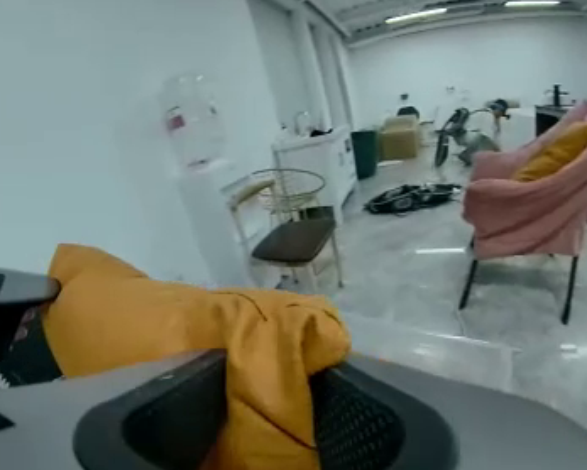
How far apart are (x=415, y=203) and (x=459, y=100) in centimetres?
460.1

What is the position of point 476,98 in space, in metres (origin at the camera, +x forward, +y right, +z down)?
(4.687, 4.107, -2.950)

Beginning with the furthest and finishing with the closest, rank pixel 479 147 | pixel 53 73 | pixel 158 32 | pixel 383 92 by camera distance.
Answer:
pixel 383 92, pixel 479 147, pixel 158 32, pixel 53 73

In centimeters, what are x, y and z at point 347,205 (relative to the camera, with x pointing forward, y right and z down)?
(273.3, 58.6, -31.7)

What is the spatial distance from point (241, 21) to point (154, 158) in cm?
163.2

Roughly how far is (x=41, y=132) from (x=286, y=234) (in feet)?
3.963

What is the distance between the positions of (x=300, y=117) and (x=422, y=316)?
7.136ft

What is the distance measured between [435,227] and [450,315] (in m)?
0.936

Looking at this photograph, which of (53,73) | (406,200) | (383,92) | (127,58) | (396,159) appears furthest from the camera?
(383,92)

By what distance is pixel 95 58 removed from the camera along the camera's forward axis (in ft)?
2.691

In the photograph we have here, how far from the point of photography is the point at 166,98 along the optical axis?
1.087 m

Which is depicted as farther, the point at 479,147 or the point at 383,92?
the point at 383,92

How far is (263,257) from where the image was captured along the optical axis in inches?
46.29

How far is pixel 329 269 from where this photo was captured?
171.5cm

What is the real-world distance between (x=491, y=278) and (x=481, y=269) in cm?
9.2

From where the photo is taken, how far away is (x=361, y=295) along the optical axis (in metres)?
1.415

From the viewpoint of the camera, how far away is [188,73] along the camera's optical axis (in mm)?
1067

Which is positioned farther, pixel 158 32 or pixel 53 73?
pixel 158 32

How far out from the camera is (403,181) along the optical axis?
3047 millimetres

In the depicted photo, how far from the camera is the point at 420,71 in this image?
491.9cm

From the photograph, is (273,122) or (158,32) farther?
(273,122)

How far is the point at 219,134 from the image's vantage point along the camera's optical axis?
1.240m

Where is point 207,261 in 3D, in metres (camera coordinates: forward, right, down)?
(1.458, -0.511, 0.159)
